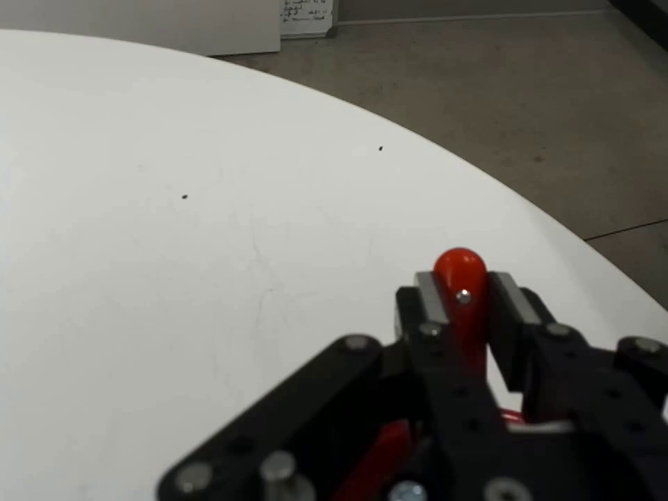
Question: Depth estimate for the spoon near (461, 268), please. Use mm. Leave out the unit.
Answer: 156

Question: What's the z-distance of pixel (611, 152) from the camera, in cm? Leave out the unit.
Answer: 150.0

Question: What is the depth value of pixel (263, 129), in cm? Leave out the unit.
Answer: 32.9

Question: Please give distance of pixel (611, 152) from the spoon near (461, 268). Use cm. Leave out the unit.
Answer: 159.4

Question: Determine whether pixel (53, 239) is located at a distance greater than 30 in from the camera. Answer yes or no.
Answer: no

